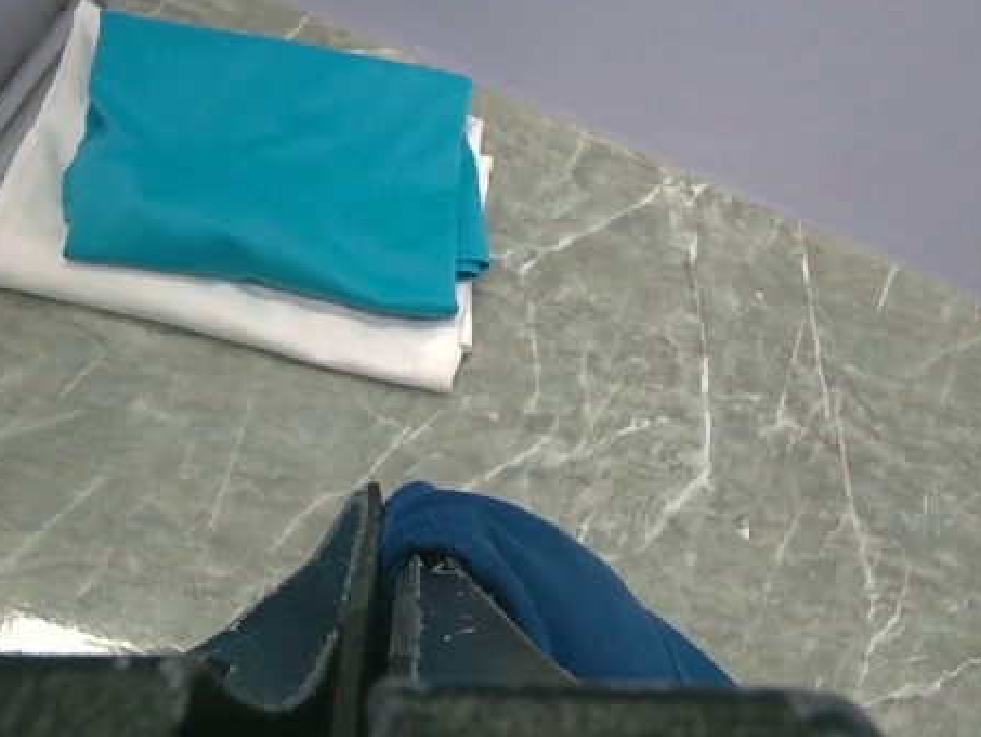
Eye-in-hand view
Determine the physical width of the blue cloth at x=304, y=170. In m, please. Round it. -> 0.24 meters, roughly.
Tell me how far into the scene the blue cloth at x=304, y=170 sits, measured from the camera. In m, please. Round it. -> About 0.50 meters.
